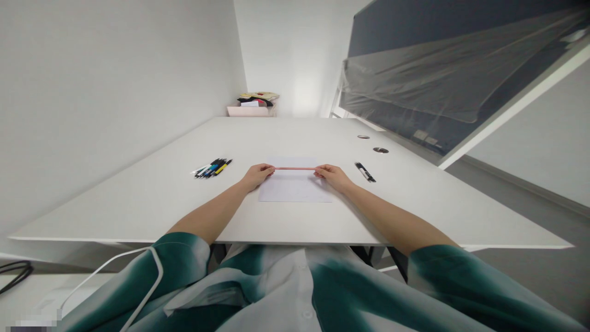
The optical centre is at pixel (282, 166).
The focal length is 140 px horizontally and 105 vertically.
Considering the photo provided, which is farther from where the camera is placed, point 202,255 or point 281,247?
point 281,247

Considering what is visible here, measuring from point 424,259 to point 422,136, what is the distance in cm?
86.3

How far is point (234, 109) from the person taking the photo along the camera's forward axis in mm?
1464

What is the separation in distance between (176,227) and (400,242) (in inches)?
17.08

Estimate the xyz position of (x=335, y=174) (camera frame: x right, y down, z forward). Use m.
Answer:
(0.160, 0.031, 0.429)

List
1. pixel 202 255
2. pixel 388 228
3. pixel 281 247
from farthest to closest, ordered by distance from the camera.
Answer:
1. pixel 281 247
2. pixel 388 228
3. pixel 202 255

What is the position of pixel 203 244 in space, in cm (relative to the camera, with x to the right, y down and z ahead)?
(-14.6, 19.1, 26.5)

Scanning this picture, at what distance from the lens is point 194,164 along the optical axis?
571mm

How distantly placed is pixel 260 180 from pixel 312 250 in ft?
0.886

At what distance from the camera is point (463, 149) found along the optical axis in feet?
1.830

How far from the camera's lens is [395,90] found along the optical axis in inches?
33.11

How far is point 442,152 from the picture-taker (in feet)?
2.197

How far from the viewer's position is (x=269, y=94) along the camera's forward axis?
1986 millimetres

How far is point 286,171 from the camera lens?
21.03 inches

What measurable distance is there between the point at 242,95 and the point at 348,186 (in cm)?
207.5

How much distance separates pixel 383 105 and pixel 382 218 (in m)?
1.117

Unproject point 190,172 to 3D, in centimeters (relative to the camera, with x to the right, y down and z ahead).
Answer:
(-33.8, 2.8, 52.8)

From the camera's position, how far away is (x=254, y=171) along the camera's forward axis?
43.5cm

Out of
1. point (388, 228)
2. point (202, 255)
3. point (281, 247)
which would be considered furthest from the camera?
point (281, 247)

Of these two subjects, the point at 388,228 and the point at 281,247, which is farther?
the point at 281,247

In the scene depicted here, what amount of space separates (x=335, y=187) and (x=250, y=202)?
250 millimetres

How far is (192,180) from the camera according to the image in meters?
0.491
